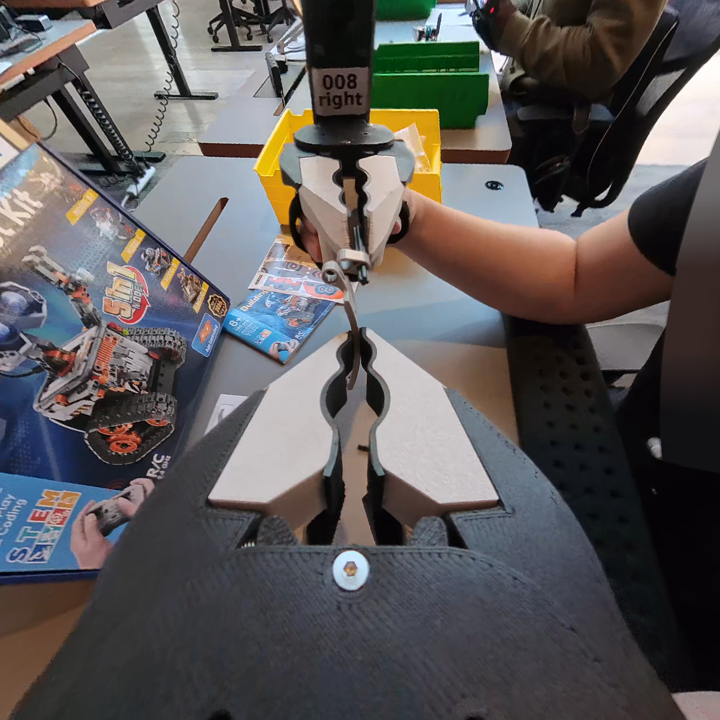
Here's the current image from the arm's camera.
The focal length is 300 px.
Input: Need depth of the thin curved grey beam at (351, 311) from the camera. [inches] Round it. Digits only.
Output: 5
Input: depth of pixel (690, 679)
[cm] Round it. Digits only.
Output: 22
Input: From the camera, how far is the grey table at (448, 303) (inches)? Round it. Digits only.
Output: 17
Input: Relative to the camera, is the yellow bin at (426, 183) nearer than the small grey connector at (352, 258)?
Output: no
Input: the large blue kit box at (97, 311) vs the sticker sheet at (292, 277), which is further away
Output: sticker sheet
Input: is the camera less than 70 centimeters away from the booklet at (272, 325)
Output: yes
